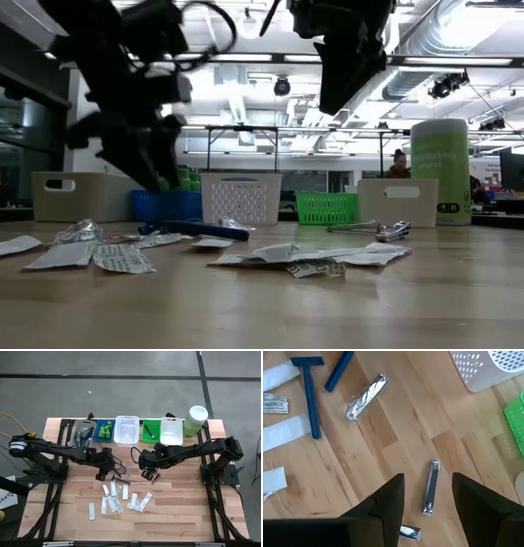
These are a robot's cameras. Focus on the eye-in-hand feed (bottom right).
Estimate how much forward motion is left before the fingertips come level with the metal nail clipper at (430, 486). approximately 0.122 meters
